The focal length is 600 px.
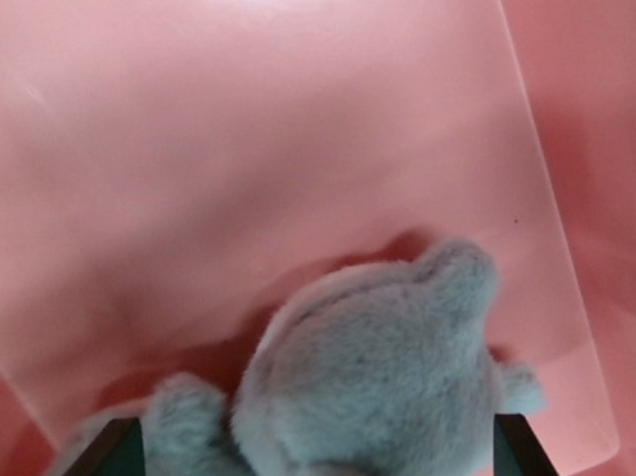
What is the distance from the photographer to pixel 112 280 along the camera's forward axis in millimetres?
217

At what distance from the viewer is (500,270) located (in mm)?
218

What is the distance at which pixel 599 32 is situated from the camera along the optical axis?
0.134 metres

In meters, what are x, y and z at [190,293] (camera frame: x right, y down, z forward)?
(-0.046, 0.020, 0.220)

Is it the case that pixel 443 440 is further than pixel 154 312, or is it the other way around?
pixel 154 312

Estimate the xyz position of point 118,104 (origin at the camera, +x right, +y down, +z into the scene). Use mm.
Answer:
(-64, -43, 194)

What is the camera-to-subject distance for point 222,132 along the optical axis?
7.80 inches

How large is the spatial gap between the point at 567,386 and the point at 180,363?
0.507ft

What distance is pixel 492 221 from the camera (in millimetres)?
211

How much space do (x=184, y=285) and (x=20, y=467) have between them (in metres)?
0.096

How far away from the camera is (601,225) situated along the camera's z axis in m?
0.177

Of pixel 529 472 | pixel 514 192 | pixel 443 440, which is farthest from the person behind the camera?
pixel 514 192

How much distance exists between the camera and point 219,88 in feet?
0.632

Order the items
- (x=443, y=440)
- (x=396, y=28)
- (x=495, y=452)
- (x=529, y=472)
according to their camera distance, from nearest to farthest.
(x=529, y=472), (x=495, y=452), (x=443, y=440), (x=396, y=28)

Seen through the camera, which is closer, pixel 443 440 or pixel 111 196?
pixel 443 440

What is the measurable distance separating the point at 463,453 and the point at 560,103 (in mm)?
106

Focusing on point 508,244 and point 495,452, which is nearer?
point 495,452

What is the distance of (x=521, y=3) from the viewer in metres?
0.168

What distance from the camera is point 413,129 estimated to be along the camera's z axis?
199mm

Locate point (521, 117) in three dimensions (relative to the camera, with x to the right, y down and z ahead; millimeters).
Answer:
(69, -41, 195)

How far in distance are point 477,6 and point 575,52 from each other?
4.5 centimetres

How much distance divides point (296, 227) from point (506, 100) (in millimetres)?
84

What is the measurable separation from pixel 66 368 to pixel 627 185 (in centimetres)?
20.3
